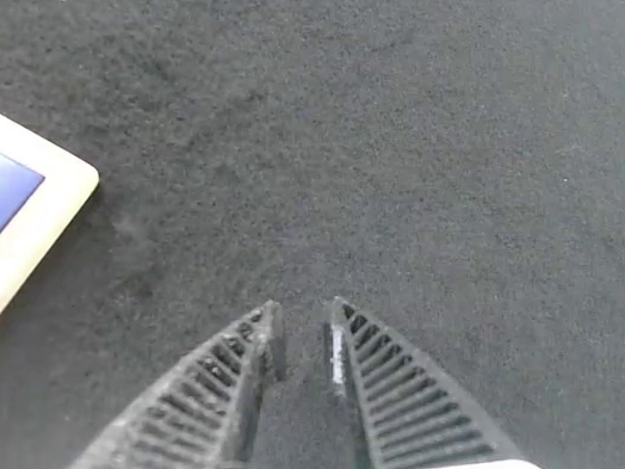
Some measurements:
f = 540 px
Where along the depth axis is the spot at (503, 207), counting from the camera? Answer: It's about 8.5 inches away.
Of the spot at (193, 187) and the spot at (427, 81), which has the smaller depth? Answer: the spot at (193, 187)
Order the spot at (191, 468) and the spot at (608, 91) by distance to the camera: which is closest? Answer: That would be the spot at (191, 468).
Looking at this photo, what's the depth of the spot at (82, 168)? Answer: It's 6.4 inches away.
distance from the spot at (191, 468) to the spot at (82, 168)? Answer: I'd say 4.4 inches.
